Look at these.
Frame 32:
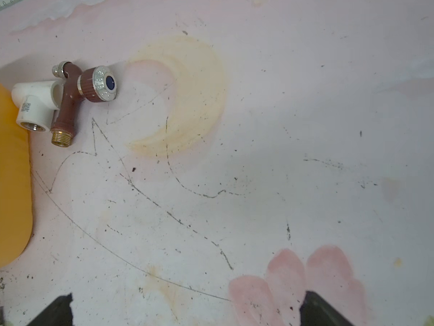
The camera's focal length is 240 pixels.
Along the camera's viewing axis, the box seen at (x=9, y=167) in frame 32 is 24.3 centimeters out.
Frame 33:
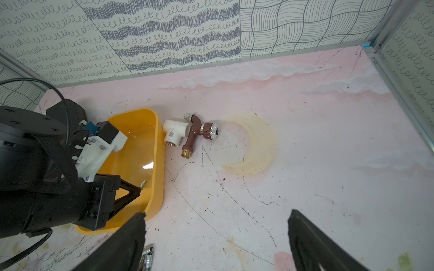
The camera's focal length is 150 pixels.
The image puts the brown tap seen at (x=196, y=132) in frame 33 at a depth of 36.9 centimeters.
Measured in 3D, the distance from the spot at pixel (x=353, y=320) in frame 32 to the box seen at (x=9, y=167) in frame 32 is 35.5 centimeters.
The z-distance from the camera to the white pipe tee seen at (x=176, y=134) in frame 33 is 36.4 centimeters.
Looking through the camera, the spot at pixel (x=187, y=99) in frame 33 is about 45.2 centimeters away.
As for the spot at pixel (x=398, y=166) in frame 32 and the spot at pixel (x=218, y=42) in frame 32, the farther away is the spot at pixel (x=218, y=42) in frame 32.
